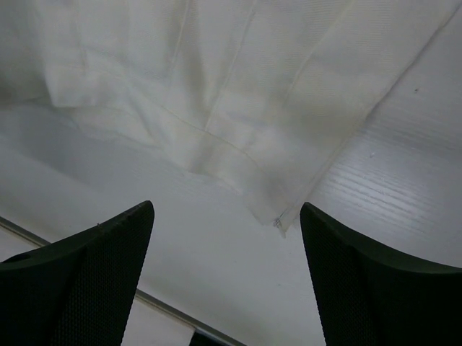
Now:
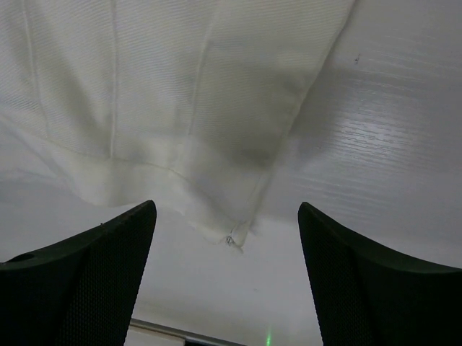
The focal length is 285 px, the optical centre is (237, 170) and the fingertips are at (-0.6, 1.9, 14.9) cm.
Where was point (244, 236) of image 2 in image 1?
[290, 221]
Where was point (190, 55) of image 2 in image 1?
[294, 62]
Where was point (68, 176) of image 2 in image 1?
[168, 139]
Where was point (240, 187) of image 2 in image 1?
[301, 174]
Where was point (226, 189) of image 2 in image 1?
[289, 173]
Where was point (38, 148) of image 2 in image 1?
[149, 113]
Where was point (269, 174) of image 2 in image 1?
[329, 166]
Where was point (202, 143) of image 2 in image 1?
[279, 133]
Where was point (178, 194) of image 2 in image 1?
[243, 175]
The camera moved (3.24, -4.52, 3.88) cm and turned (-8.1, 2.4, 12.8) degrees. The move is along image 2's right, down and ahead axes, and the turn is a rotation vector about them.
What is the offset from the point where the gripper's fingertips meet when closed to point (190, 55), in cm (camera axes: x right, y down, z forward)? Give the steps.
Same point in image 1: (294, 62)
Lens distortion: small
Without the rotation = (294, 62) rotated by (8.1, -2.4, -12.8) degrees = (254, 5)
Disparity in x = 254 − 190 = 64 px
Pixels from centre = 254 − 237 = 17 px
Depth = (focal length × move right − pixels from centre × move ahead) / disparity = (285 × 3.24 − 17 × 3.88) / 64 = (923.4 − 65.96) / 64 = 857.44 / 64 = 13.4 cm
Right of the camera = (x − centre x) × depth / focal length = (190 − 237) × 13.4 / 285 = -2.2 cm
Down from the camera = (y − centre y) × depth / focal length = (55 − 170) × 13.4 / 285 = -5.4 cm
From the fingertips = (right, down, depth) − fingertips = (-2.2, -5.4, 13.4) − (-0.6, 1.9, 14.9) = (-1.6, -7.3, -1.5) cm
Between the fingers? no
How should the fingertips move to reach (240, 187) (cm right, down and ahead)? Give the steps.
Same point in image 1: (301, 174)
Lens distortion: small
Without the rotation = (301, 174) rotated by (8.1, -2.4, -12.8) degrees = (284, 121)
Disparity in y = 121 − 187 = -66 px
Pixels from centre = 121 − 170 = -49 px
Depth = (focal length × move down − pixels from centre × move ahead) / disparity = (285 × (-4.52) − (-49) × 3.88) / (-66) = (-1288.2 − (-190.12)) / (-66) = -1098.08 / (-66) = 16.6 cm
Right of the camera = (x − centre x) × depth / focal length = (240 − 237) × 16.6 / 285 = 0.2 cm
Down from the camera = (y − centre y) × depth / focal length = (187 − 170) × 16.6 / 285 = 1.0 cm
From the fingertips = (right, down, depth) − fingertips = (0.2, 1.0, 16.6) − (-0.6, 1.9, 14.9) = (0.8, -0.9, 1.7) cm
Between the fingers? no
